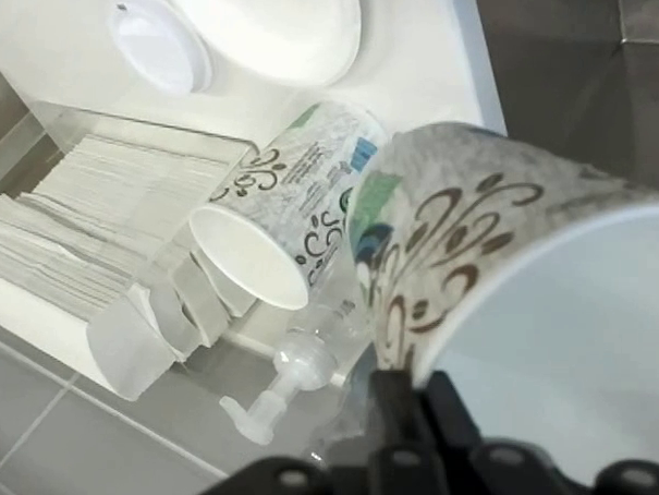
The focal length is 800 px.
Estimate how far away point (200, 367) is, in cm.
65.2
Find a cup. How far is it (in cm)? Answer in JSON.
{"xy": [267, 225], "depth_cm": 44.1}
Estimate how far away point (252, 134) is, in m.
0.587
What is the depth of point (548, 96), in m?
0.481
